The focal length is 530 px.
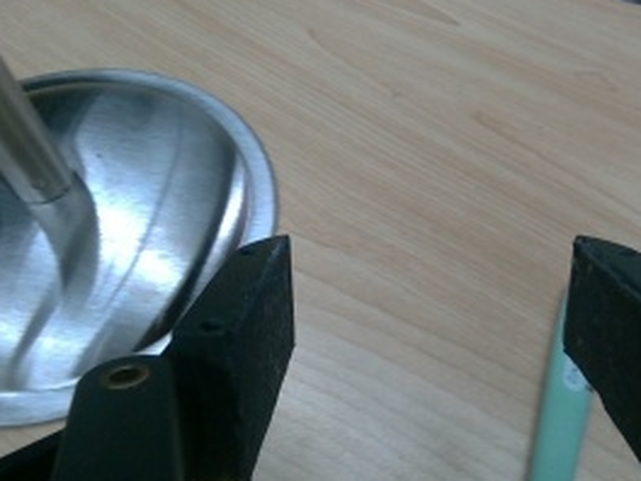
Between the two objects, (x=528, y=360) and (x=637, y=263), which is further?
(x=528, y=360)

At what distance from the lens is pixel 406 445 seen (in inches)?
6.14

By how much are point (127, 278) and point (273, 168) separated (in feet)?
0.22

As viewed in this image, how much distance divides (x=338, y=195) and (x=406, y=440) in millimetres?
93

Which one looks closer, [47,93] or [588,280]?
[588,280]

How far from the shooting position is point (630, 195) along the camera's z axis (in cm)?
20.3

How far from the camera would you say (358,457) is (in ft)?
0.51

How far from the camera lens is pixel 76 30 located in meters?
0.26

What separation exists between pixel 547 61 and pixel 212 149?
0.16 m

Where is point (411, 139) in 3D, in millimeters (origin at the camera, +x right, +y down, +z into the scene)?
(39, -43, 220)

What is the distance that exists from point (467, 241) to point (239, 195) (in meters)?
0.09

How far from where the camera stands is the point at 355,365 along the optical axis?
16.9 cm

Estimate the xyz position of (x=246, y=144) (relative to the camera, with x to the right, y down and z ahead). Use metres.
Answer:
(-0.028, -0.038, 0.214)

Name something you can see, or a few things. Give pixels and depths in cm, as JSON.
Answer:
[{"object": "pale green strip", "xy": [559, 433], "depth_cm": 15.1}]

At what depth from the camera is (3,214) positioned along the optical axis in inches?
7.82

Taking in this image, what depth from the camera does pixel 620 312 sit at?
7.9cm

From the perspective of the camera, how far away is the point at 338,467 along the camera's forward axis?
0.504ft

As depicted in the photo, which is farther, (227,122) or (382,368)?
(227,122)
